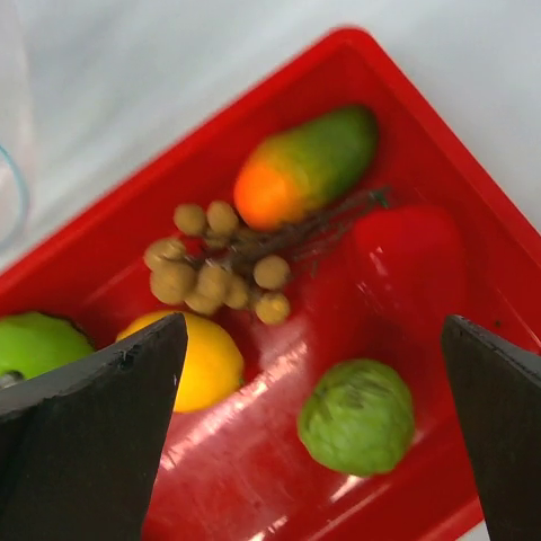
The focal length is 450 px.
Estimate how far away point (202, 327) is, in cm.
30.3
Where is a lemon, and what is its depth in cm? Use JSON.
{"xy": [212, 372], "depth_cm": 29.3}
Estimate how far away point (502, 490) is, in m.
0.101
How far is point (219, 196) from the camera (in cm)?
34.7
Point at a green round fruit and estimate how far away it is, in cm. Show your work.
Location: (357, 416)
Endpoints: (329, 467), (394, 370)
Span in pixels = √((394 - 329)² + (467 - 370)²) = 117 px
Actual span ≈ 7.2 cm
Distance from the camera = focal length · actual span / span in pixels = 450 · 7.2 / 117 = 27.7 cm
